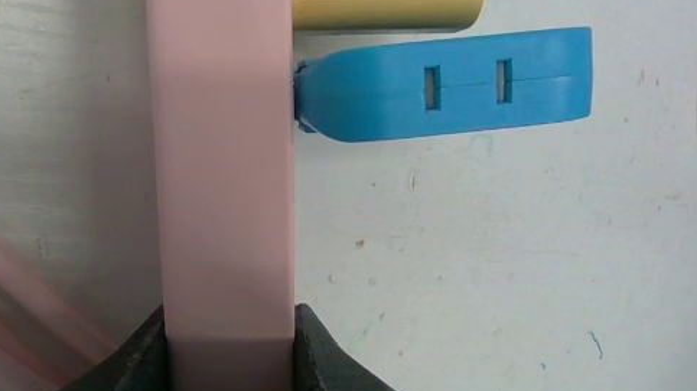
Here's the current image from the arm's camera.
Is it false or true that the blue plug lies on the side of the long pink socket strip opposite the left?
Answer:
true
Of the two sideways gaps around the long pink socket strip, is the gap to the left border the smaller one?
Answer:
yes
